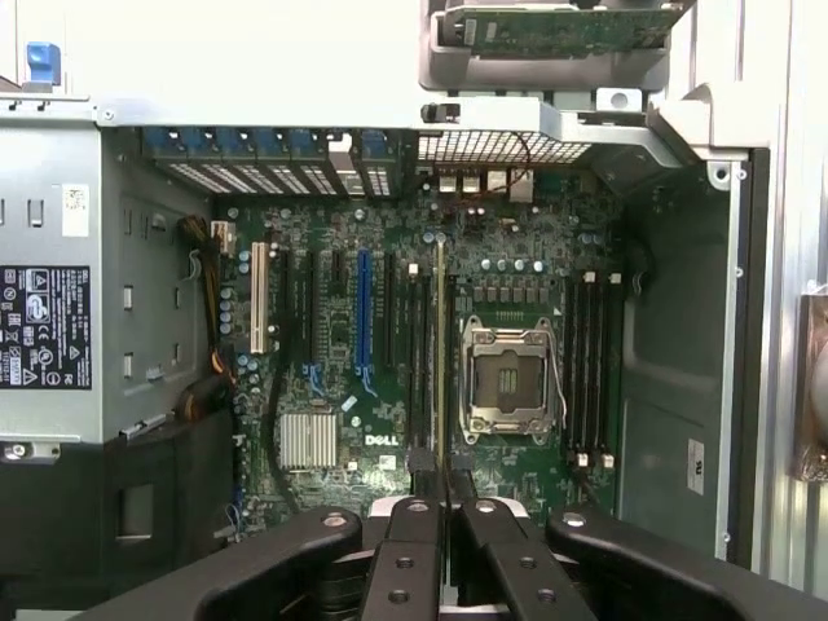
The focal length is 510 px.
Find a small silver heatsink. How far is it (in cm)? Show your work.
Pixel: (309, 439)
Opposite edges: (281, 441), (337, 441)
Size in pixels = 337 - 281 = 56 px
Real size ~ 4.4 cm
Distance from the camera = focal length * real size / size in pixels = 510 * 4.4 / 56 = 40.1 cm
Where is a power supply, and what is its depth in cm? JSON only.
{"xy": [52, 325], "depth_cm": 26.0}
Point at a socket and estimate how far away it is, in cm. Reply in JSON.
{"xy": [507, 379], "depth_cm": 40.6}
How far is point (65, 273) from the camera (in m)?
0.259
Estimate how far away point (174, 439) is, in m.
0.294
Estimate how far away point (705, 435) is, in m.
0.292
